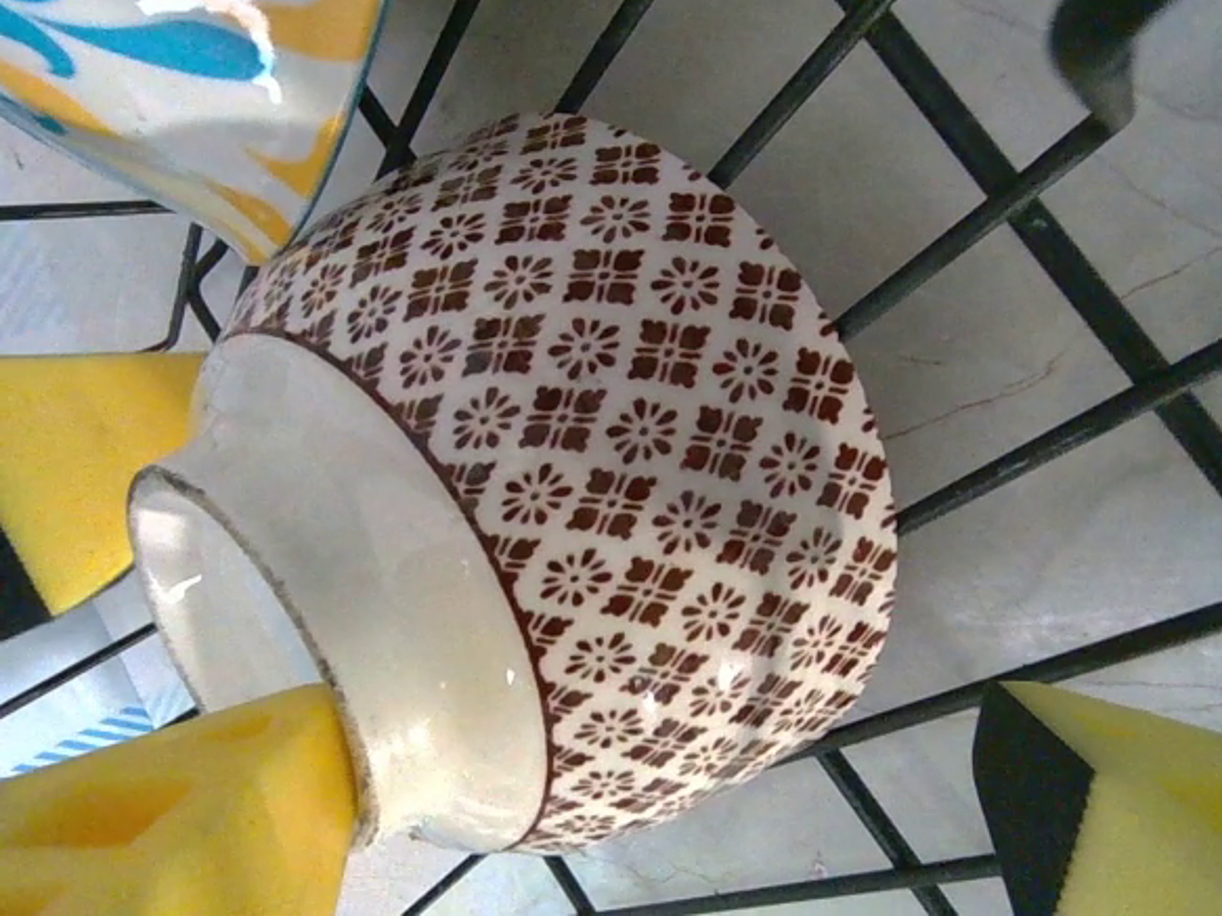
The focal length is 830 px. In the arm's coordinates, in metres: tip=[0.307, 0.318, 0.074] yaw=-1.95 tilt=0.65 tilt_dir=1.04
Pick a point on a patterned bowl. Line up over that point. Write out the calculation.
Patterned bowl: pixel (537, 460)
Where the gripper would land: (674, 726)
Error right in the image ≈ -0.011 m
Error up in the image ≈ 0.033 m
Image right, in the arm's axes = (cos(yaw), sin(yaw)) = (cos(-1.95), sin(-1.95)) = (-0.370, -0.929)
Image up, in the arm's axes = (-sin(yaw), cos(yaw)) = (0.929, -0.370)
Move = error right × image right + error up × image up = -0.011 × (-0.370, -0.929) + 0.033 × (0.929, -0.370) = (0.035, -0.002) m
New position = tip + move = (0.307, 0.318) + (0.035, -0.002) = (0.342, 0.316) m
Distance to move = √(0.035² + (-0.002)²) = 0.035 m
Lined up already (within 0.02 m)? 0.035 ≥ 0.02, so no
